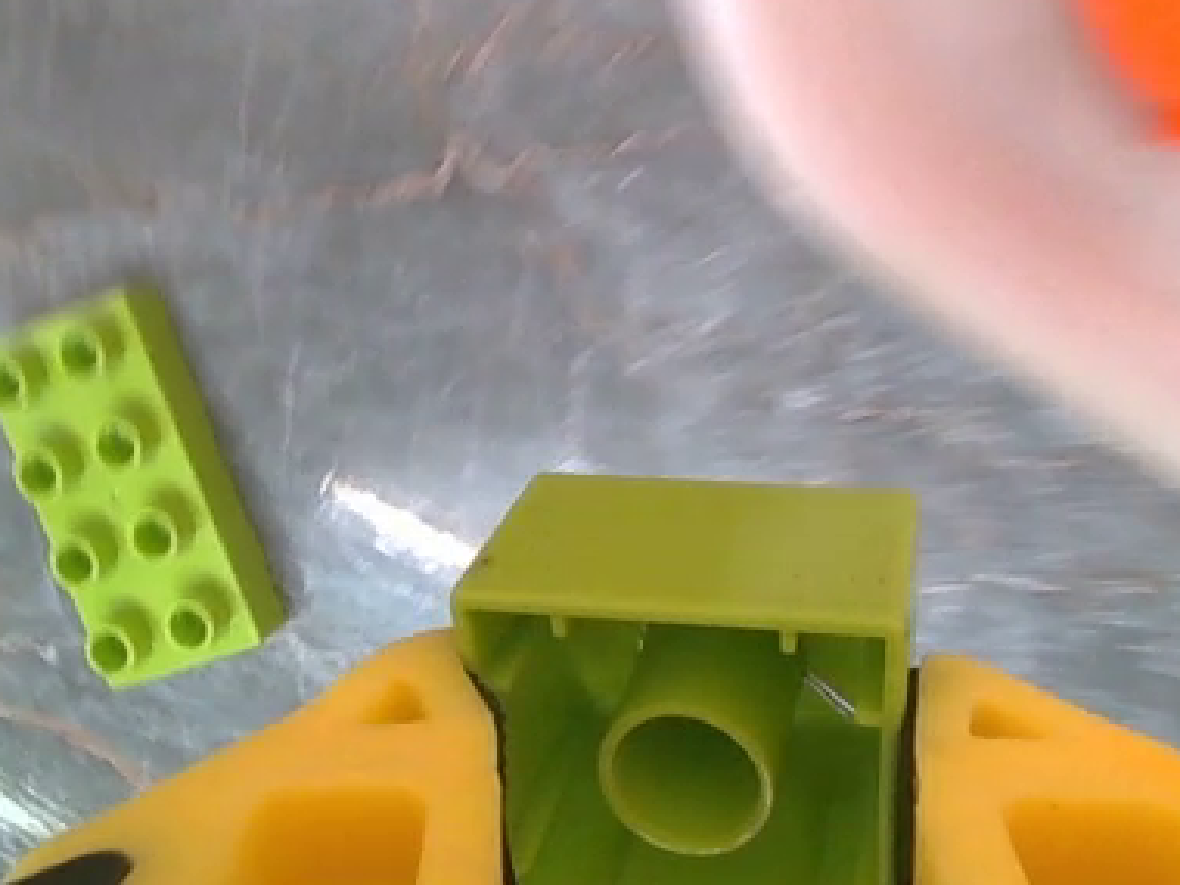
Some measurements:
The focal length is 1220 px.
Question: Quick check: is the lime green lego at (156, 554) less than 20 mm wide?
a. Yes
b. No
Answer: b

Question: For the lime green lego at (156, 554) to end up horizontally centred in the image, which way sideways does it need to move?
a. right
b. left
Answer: a

